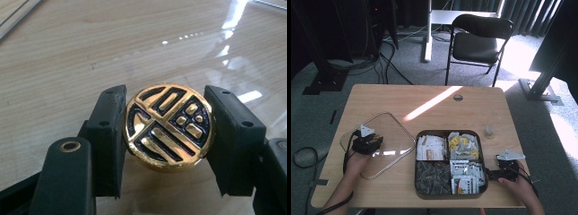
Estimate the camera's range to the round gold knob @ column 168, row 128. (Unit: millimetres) About 75 mm.
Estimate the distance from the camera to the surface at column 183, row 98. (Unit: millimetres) Looks like 79 mm.
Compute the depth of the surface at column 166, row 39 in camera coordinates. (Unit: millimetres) Somewhere near 153 mm.
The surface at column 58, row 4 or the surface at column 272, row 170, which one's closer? Looks like the surface at column 272, row 170.
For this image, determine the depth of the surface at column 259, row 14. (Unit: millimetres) It's 162 mm away.
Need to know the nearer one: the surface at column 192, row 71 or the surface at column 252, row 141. Pretty sure it's the surface at column 252, row 141.
